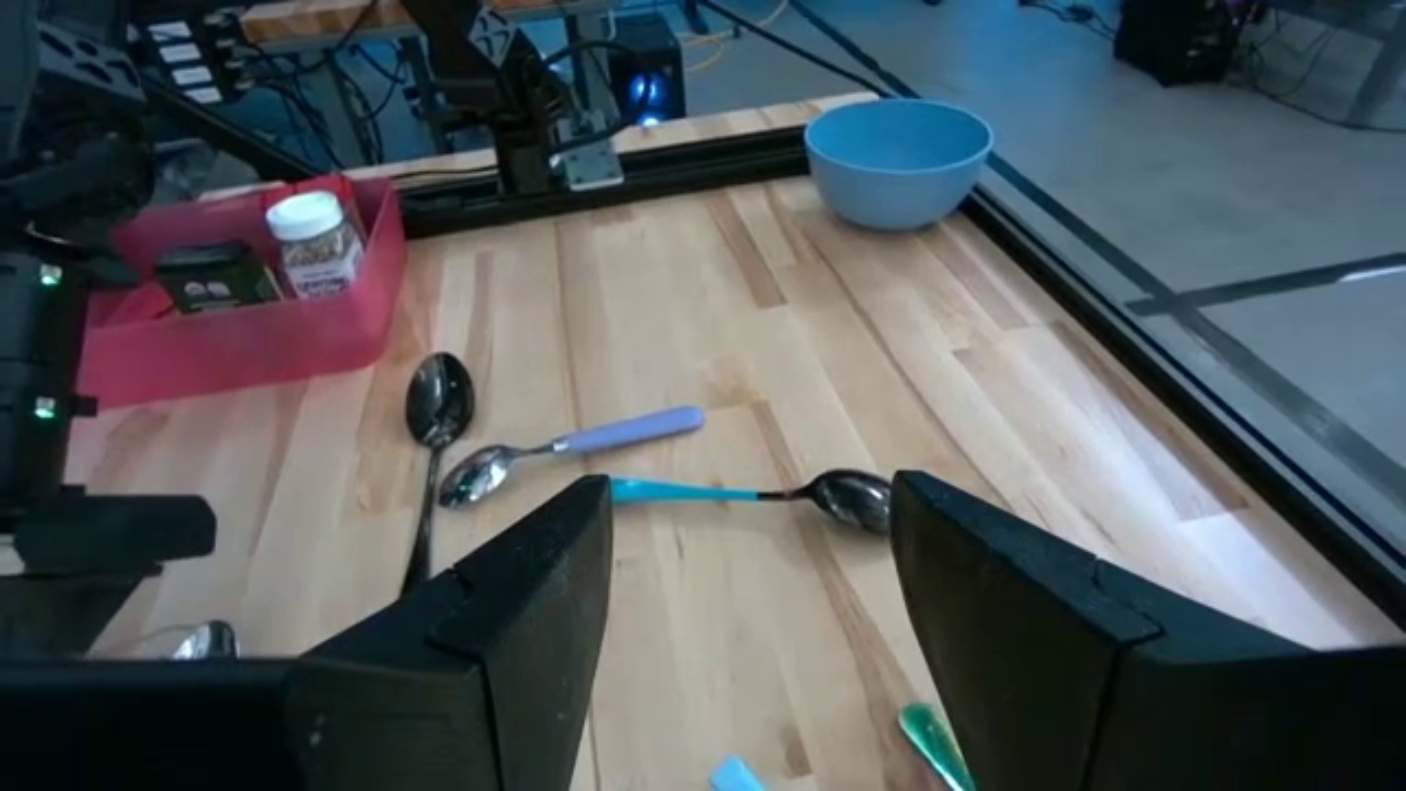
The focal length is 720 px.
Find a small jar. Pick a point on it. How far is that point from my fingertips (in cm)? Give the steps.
Where the fingertips would meet: pixel (768, 513), depth ≈ 10.9 cm
Small jar: pixel (310, 223), depth ≈ 46.6 cm
Forward = object depth - fingertip depth = 46.6 - 10.9 = 35.7 cm
Right of the fingertips ≈ -26.4 cm
Down from the fingertips ≈ -12.9 cm
Straight-line distance = √(forward² + right² + down²) = √(35.7² + (-26.4)² + (-12.9)²) = 46.2 cm
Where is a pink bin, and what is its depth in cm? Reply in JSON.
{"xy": [159, 359], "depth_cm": 47.6}
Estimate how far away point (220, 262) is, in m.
0.481
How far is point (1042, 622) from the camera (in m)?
0.073
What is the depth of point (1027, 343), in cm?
48.1
